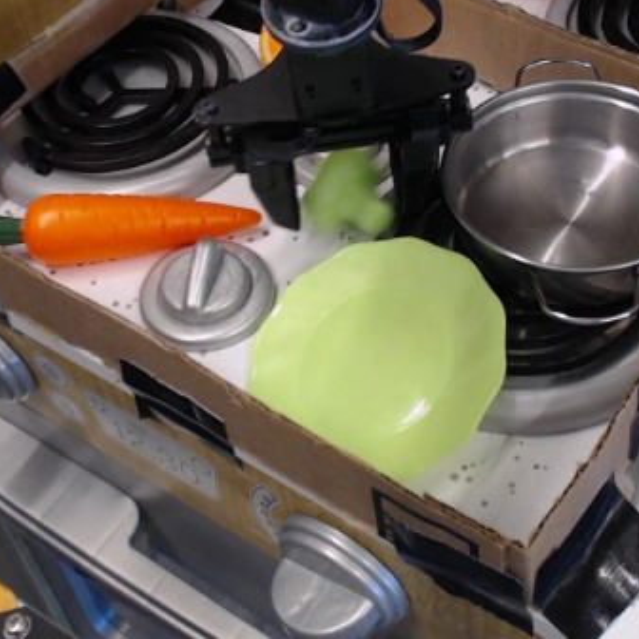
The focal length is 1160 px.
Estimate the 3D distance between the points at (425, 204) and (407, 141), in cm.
3.7
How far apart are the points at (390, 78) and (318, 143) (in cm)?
3.7
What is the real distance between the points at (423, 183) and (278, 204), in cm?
5.6
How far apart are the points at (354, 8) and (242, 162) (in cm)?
8.2
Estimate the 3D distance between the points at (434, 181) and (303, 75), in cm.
7.8
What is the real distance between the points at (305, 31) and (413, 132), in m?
0.07
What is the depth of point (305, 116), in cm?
41.0
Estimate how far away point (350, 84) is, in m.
0.40
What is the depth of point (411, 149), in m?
0.43
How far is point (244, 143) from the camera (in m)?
0.42
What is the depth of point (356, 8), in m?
0.37
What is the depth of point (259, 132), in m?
0.42
